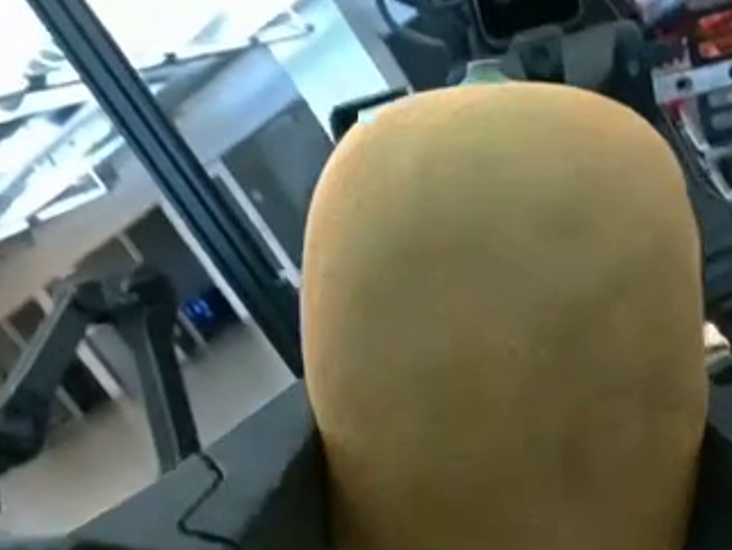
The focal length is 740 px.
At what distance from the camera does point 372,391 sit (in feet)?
0.267

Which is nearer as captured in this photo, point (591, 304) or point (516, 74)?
point (591, 304)

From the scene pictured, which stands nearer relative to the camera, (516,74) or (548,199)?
(548,199)

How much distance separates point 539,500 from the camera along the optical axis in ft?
0.262

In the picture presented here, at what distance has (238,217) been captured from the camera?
694 mm

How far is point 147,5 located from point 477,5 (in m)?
4.228

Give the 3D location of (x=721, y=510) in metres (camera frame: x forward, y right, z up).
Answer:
(0.076, 0.038, -0.025)

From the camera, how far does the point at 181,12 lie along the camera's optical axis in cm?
434.4

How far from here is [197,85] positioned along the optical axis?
16.719 ft

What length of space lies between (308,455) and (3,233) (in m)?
5.268

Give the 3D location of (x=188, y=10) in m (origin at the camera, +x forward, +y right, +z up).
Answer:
(4.369, -1.038, 1.554)

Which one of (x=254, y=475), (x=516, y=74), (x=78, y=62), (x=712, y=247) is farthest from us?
(x=78, y=62)

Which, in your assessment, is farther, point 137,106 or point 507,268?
point 137,106

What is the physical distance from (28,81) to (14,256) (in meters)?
1.387

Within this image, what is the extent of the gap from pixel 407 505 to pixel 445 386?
0.58 inches

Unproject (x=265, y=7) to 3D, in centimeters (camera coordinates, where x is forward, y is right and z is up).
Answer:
(480.6, -64.5, 173.5)

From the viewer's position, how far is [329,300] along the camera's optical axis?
0.273ft

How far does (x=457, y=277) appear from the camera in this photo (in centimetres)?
7.8

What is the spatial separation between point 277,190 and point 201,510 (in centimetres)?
525.0

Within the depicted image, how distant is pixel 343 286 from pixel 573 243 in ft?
0.083

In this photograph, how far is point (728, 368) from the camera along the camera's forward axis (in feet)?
2.017

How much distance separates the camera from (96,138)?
15.843 feet

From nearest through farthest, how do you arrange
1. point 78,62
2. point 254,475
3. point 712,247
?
point 254,475 → point 712,247 → point 78,62
